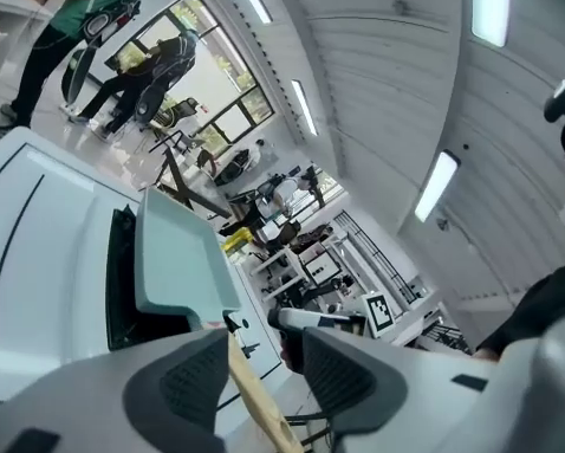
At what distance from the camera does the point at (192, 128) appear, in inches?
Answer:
120.5 inches.
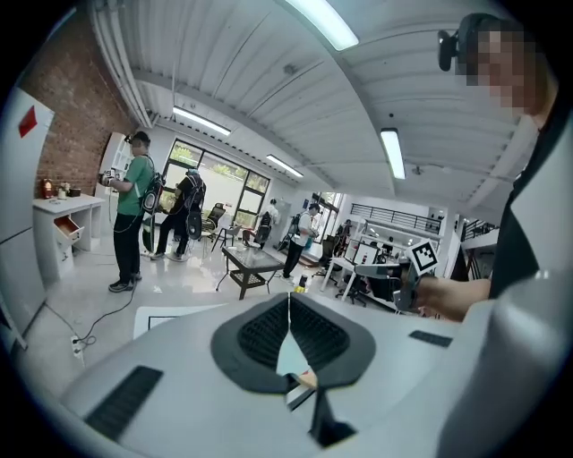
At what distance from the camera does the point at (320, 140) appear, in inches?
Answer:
90.6 inches.
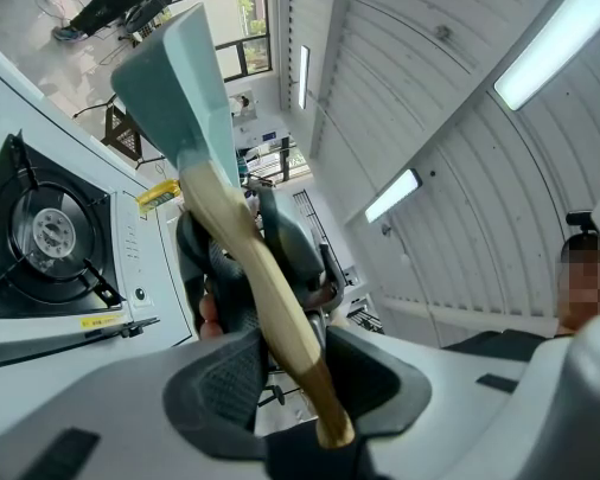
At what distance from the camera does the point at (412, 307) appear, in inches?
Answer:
105.1 inches.
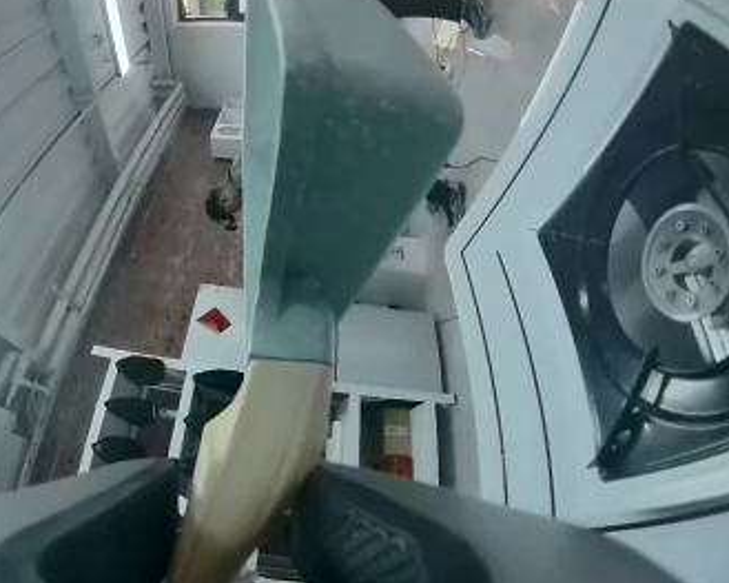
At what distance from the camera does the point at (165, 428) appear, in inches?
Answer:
68.5 inches.
